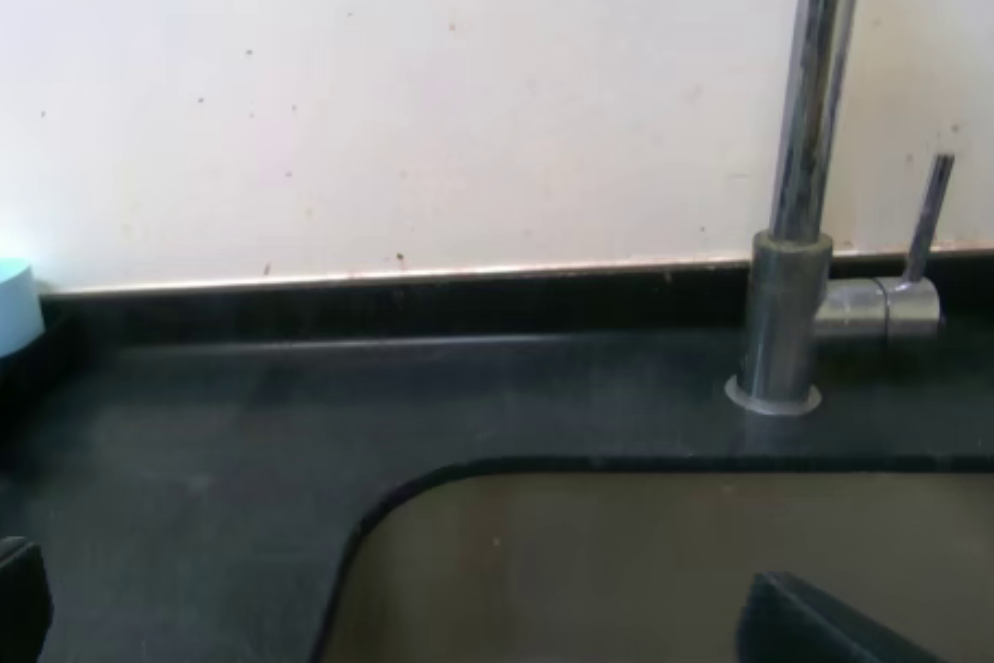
What's the remaining forward stroke to the tap near 805,310?
(A) 381 mm (B) 186 mm (C) 266 mm
(C) 266 mm
Is the tap near 805,310 right of the gripper or left of it?
(A) right (B) left
(A) right
